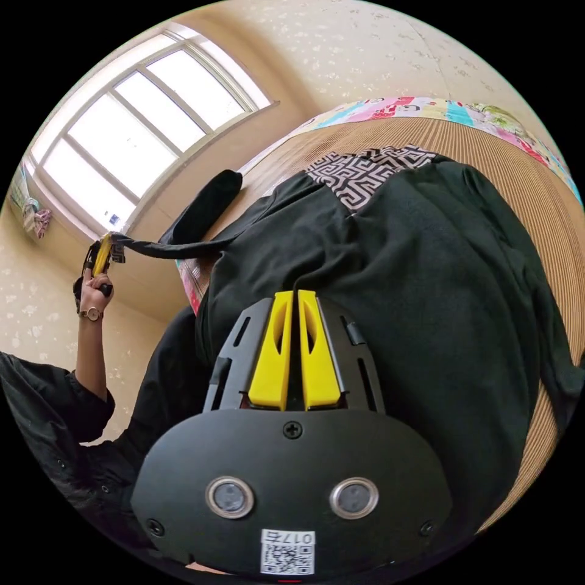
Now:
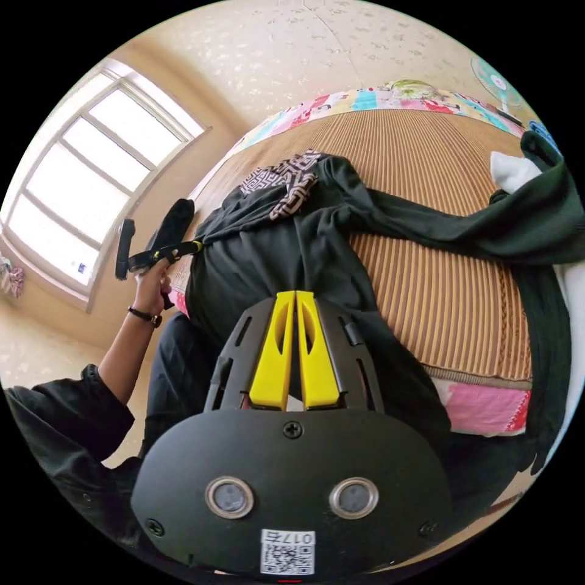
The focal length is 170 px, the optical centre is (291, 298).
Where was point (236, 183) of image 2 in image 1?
[299, 164]
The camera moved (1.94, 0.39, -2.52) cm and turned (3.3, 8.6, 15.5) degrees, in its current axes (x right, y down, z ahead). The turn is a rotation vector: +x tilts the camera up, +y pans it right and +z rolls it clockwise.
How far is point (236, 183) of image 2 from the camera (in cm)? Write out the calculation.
In image 1: (299, 164)
Lens distortion: too large to triangulate
Estimated depth ≈ 54.5 cm
